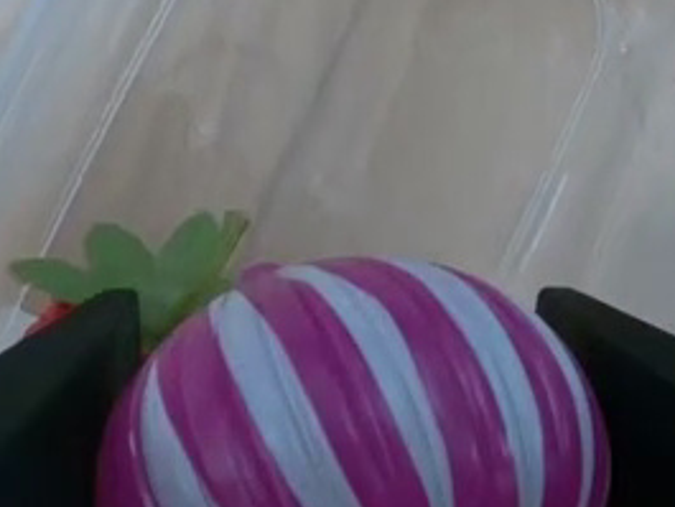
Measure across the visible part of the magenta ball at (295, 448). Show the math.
True size ≈ 4.8 cm
Edges: (103, 448), (607, 448)
Apparent size = 607 - 103 = 504 px
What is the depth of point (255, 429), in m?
0.071
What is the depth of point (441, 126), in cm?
15.9
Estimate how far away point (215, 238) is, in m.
0.148
